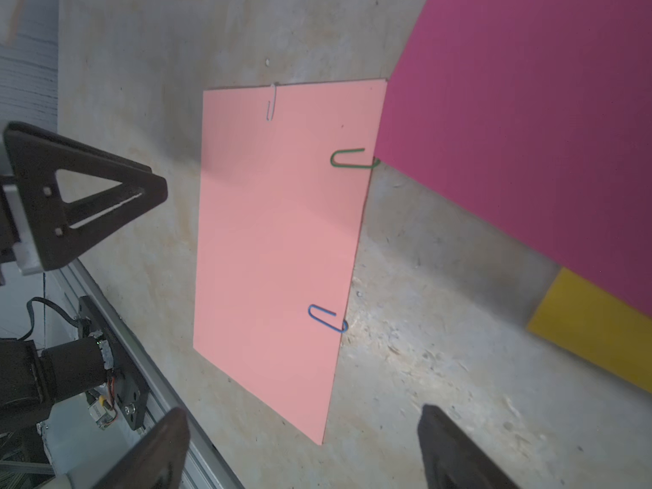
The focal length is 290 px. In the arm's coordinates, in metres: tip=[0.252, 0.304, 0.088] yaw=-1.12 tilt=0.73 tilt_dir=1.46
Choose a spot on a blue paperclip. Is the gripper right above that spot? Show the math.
Blue paperclip: at (320, 309)
Spot straight below the gripper: (392, 338)
Gap right in the image ≈ -0.045 m
Gap up in the image ≈ 0.007 m
Image right, in the arm's axes = (cos(yaw), sin(yaw)) = (cos(-1.12), sin(-1.12)) = (0.436, -0.900)
Image up, in the arm's axes = (-sin(yaw), cos(yaw)) = (0.900, 0.436)
Move = gap right × image right + gap up × image up = -0.045 × (0.436, -0.900) + 0.007 × (0.900, 0.436) = (-0.013, 0.044) m
New position = tip + move = (0.252, 0.304) + (-0.013, 0.044) = (0.239, 0.348) m
Length of the move = √((-0.013)² + 0.044²) = 0.046 m
Lined up (within 0.02 m)? 0.046 ≥ 0.02, so no
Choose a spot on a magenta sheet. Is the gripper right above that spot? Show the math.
Magenta sheet: at (550, 115)
Spot straight below the gripper: (392, 338)
Gap right in the image ≈ 0.059 m
Gap up in the image ≈ 0.097 m
Image right, in the arm's axes = (cos(yaw), sin(yaw)) = (cos(-1.12), sin(-1.12)) = (0.436, -0.900)
Image up, in the arm's axes = (-sin(yaw), cos(yaw)) = (0.900, 0.436)
Move = gap right × image right + gap up × image up = 0.059 × (0.436, -0.900) + 0.097 × (0.900, 0.436) = (0.113, -0.011) m
New position = tip + move = (0.252, 0.304) + (0.113, -0.011) = (0.365, 0.293) m
Length of the move = √(0.113² + (-0.011)²) = 0.114 m
Lined up (within 0.02 m)? 0.114 ≥ 0.02, so no
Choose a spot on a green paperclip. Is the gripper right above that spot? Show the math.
Green paperclip: at (351, 151)
Spot straight below the gripper: (392, 338)
Gap right in the image ≈ -0.024 m
Gap up in the image ≈ 0.095 m
Image right, in the arm's axes = (cos(yaw), sin(yaw)) = (cos(-1.12), sin(-1.12)) = (0.436, -0.900)
Image up, in the arm's axes = (-sin(yaw), cos(yaw)) = (0.900, 0.436)
Move = gap right × image right + gap up × image up = -0.024 × (0.436, -0.900) + 0.095 × (0.900, 0.436) = (0.075, 0.063) m
New position = tip + move = (0.252, 0.304) + (0.075, 0.063) = (0.327, 0.367) m
Length of the move = √(0.075² + 0.063²) = 0.098 m
Lined up (within 0.02 m)? 0.098 ≥ 0.02, so no
